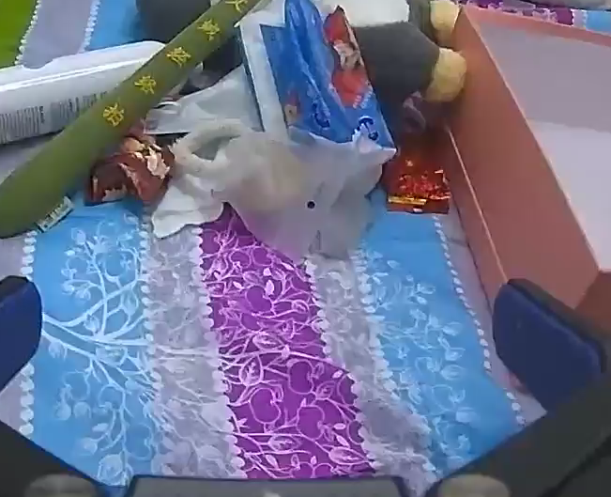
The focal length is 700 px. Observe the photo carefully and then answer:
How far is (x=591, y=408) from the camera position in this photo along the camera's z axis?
0.260 feet

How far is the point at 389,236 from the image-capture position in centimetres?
56.8

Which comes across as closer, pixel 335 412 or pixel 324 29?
pixel 335 412

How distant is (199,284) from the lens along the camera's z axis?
48.5 cm

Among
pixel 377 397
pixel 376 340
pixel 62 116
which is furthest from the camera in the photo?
pixel 62 116

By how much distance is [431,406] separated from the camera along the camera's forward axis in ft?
1.494

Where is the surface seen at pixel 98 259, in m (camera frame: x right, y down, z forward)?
(-0.145, 0.010, 0.480)

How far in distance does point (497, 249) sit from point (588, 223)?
0.164 meters

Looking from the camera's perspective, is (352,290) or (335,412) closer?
(335,412)

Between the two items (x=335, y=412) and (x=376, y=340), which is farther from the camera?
(x=376, y=340)

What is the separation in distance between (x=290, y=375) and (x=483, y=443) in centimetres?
13.6

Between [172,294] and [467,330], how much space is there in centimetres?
21.2

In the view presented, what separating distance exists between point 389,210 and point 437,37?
208mm

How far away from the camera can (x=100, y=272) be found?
473mm

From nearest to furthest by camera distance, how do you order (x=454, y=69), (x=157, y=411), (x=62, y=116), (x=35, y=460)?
1. (x=35, y=460)
2. (x=157, y=411)
3. (x=62, y=116)
4. (x=454, y=69)

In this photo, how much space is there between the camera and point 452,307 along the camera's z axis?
1.709 feet

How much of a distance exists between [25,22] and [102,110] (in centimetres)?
22.2

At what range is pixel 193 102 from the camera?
0.556 m

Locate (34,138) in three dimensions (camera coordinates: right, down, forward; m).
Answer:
(-0.225, -0.087, 0.549)

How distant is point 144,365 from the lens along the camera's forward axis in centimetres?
43.4

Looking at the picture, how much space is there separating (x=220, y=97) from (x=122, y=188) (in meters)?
0.109

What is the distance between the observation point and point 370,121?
56.0cm

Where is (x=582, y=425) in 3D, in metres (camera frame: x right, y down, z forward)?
(0.032, 0.022, 0.076)
